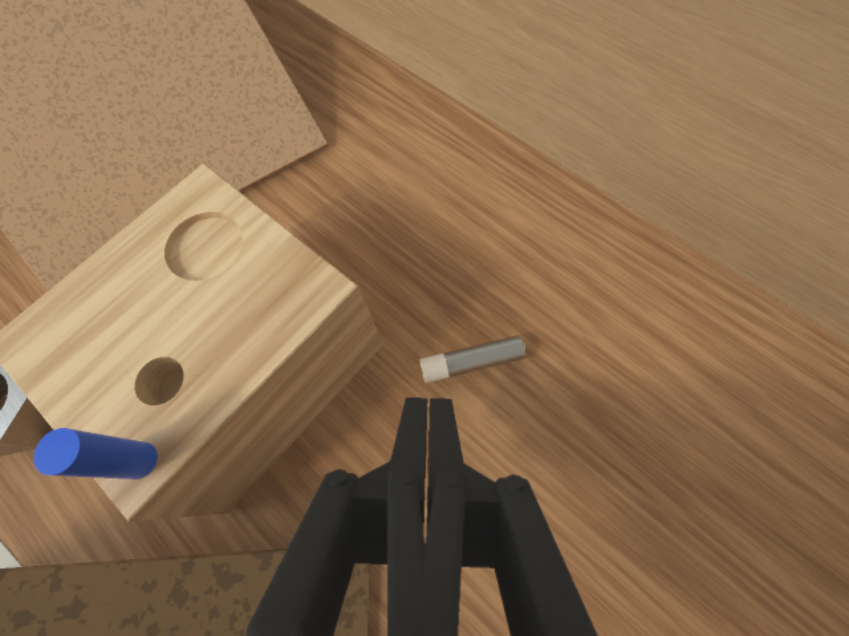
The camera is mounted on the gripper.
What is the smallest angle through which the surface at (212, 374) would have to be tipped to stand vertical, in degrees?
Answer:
90
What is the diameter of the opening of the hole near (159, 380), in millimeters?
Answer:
15
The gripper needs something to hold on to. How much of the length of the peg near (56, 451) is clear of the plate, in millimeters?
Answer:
29
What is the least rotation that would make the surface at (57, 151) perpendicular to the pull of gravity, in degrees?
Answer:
31
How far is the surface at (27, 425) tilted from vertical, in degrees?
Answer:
0
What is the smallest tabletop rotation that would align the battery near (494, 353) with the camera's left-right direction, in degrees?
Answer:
13
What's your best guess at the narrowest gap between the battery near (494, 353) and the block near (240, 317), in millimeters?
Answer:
19
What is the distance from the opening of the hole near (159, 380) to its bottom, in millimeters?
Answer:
13
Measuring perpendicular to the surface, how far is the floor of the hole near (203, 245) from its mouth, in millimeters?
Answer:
4
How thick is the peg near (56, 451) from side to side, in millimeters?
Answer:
10
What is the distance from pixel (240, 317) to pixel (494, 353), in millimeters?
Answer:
99
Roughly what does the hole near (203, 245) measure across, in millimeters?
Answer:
27
